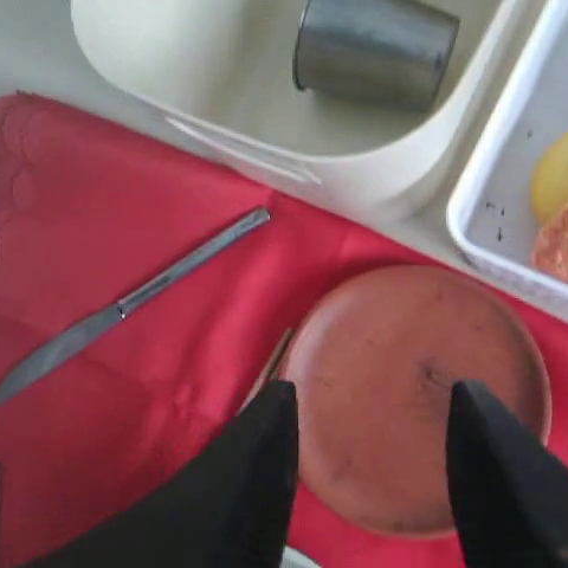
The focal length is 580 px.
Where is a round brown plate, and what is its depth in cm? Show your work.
Position in the image: (376, 357)
Opposite edges: (308, 487), (503, 304)
Span in pixels = √((503 − 308)² + (487 − 304)²) = 267 px
Physical span ≈ 14.5 cm
Depth = focal length × physical span ÷ span in pixels = 580 × 14.5 ÷ 267 = 31.5 cm
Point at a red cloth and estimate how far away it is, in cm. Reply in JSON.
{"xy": [101, 204], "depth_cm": 37.6}
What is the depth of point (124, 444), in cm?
34.9
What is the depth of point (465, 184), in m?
0.27
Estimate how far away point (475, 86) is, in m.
0.27
